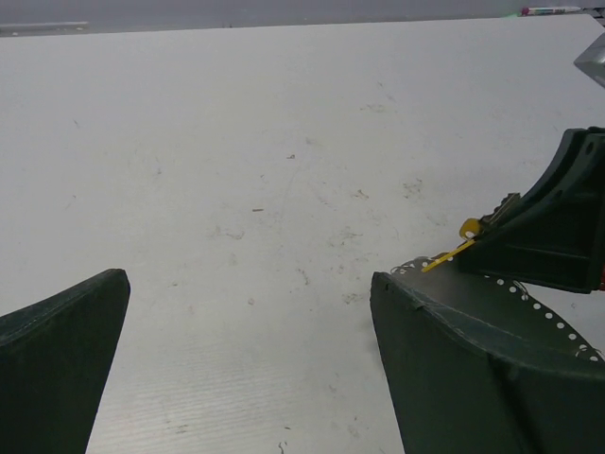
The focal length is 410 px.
Q1. How far does point (333, 218) sit from point (487, 70) (centimeters)? Number only.
A1. 41.1

Q2. Work out how far point (103, 401) is from the camera's viewpoint. Give it in centimeters. Number only.
A2. 32.4

Q3. Tell which is farther away: point (578, 148) or point (210, 120).
A3. point (210, 120)

Q4. nearer the camera? point (487, 70) or point (333, 218)
A4. point (333, 218)

Q5. Of point (536, 161) and point (234, 359), is the latter farther from the camera? Reply YES or NO.
A5. NO

